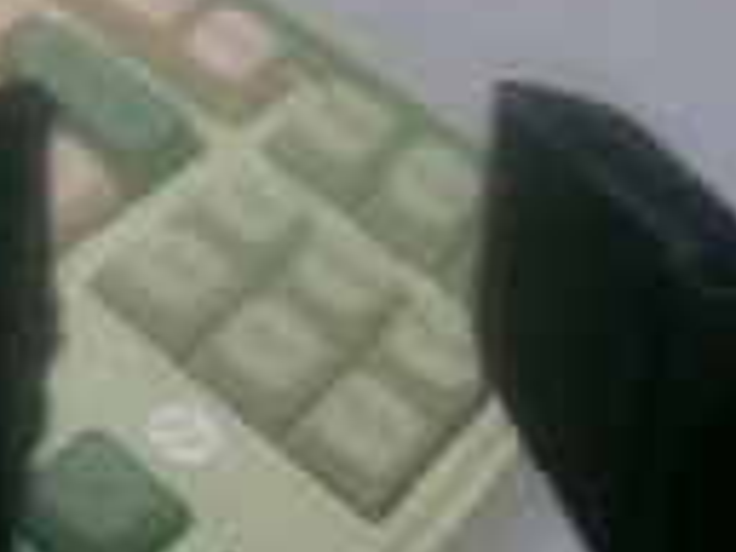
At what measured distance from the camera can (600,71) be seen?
0.34m

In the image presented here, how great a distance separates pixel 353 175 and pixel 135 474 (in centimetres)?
7.2

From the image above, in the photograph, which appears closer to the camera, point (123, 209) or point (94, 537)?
point (94, 537)

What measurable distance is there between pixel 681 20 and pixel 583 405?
0.30 meters

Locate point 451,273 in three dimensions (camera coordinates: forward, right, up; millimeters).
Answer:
(219, 13, 1)

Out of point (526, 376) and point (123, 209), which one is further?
point (123, 209)

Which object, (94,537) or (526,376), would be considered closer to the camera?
(526,376)

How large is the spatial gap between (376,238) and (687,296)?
14.5 centimetres

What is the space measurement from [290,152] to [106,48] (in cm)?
3.8

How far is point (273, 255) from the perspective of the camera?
8.13 inches

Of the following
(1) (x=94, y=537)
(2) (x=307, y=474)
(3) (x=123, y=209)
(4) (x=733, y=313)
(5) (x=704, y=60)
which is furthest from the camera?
(5) (x=704, y=60)

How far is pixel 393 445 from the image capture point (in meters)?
0.19

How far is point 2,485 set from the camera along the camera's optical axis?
3.04 inches

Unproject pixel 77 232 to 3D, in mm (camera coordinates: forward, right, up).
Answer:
(202, -48, 7)

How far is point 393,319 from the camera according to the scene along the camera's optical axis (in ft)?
0.68

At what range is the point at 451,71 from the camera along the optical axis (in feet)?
1.03

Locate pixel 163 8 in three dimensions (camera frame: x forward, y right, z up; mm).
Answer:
(230, -38, 50)

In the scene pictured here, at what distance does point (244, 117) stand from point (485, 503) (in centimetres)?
8.0

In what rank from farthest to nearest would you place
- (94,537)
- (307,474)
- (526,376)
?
(307,474) > (94,537) > (526,376)

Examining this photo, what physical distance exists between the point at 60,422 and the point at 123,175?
4.8 cm

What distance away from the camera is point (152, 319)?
194 mm

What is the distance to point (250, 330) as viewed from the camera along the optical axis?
19.4 centimetres

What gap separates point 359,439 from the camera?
0.621 feet
